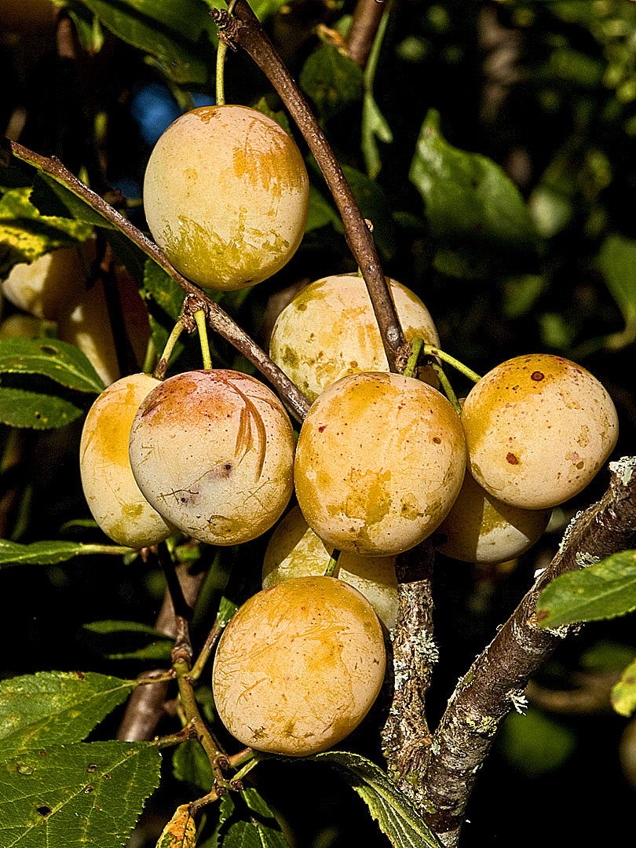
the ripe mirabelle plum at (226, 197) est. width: 2.6cm
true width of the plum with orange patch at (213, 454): 2.7cm
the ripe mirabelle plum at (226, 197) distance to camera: 19.8cm
